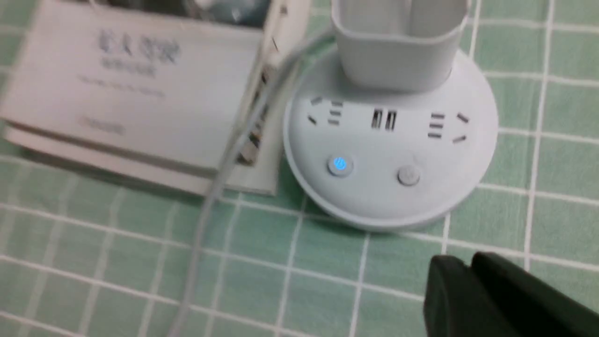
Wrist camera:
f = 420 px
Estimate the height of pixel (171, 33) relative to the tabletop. Its height is 3.4 centimeters.
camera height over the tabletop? The camera is at 28.7 centimeters.
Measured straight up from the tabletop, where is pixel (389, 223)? Its height is 2.6 centimeters.
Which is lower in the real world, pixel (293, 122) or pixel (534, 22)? It's pixel (534, 22).
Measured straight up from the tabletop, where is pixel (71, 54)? It's 3.5 centimeters up.
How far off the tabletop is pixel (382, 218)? It's 2.6 centimeters up.
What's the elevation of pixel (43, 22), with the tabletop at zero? Its height is 3.6 centimeters.
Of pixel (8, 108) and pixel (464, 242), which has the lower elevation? It's pixel (464, 242).
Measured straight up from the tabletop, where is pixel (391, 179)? Its height is 3.0 centimeters.
